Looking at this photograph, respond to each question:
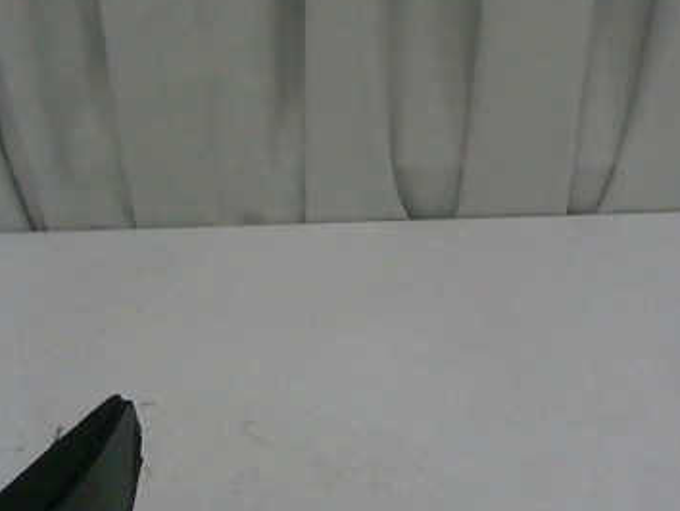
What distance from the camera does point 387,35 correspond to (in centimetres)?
52.8

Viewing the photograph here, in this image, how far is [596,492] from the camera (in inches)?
15.83

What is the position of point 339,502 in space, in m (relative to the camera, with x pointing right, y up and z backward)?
(0.000, -0.128, -0.401)

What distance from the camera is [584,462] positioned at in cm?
42.1

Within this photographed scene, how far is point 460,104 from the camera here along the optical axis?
1.856ft

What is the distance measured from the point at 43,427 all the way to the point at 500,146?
0.368 metres

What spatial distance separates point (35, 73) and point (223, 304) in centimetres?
21.0

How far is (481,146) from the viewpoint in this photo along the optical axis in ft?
1.883

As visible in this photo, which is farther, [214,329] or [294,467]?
[214,329]

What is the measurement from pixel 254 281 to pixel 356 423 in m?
0.168

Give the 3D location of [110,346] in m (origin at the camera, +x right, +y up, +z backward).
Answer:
(-0.154, -0.061, -0.516)

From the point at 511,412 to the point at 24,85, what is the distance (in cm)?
39.9

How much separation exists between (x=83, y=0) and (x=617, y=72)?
1.263ft

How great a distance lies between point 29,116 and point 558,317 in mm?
407

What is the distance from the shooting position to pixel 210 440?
43.8cm

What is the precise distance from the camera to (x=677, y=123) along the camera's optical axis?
566 mm

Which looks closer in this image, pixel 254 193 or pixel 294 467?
pixel 294 467

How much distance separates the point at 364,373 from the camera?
0.487m

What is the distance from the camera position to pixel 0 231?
2.061ft

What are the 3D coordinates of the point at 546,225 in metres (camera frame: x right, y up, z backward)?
(0.175, 0.026, -0.647)
